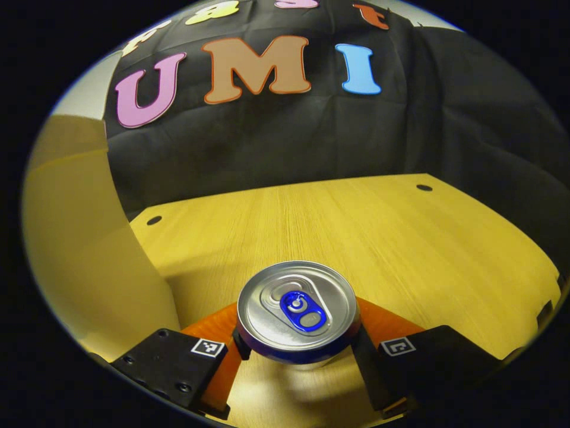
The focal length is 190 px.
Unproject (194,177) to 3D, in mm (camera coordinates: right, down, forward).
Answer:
(-319, -144, 594)

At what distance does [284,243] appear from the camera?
1.060 ft

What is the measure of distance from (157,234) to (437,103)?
107.1cm

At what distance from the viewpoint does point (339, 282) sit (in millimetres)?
99

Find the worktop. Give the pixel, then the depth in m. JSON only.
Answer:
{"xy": [385, 238], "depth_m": 0.296}

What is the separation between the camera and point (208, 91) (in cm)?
43.2

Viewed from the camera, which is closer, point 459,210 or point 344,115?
point 459,210

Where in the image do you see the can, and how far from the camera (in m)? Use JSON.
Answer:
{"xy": [298, 310], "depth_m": 0.088}

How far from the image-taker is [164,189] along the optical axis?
595 millimetres

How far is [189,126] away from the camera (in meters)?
0.49

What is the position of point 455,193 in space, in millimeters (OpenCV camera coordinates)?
(535, -77, 410)

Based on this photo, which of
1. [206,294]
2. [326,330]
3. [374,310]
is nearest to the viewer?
[326,330]

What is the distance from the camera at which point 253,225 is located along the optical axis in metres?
0.39

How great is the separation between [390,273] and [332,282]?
0.592ft

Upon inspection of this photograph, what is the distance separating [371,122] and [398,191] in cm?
28.8

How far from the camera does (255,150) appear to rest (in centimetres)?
58.0

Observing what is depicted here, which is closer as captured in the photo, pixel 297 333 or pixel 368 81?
pixel 297 333

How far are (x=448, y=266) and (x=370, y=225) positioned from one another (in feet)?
0.58

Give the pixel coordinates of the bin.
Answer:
(82, 249)

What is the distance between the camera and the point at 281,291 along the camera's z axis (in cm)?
9.9
